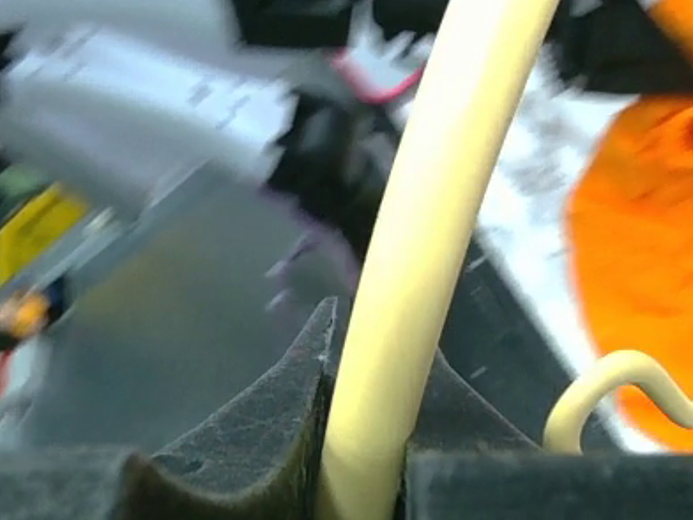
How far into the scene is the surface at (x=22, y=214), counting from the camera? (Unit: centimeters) 233.9 cm
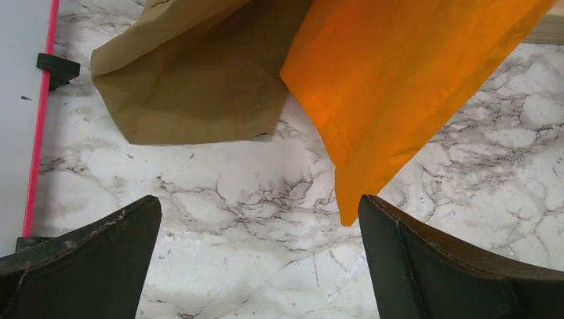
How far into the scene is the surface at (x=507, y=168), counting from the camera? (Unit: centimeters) 40.0 cm
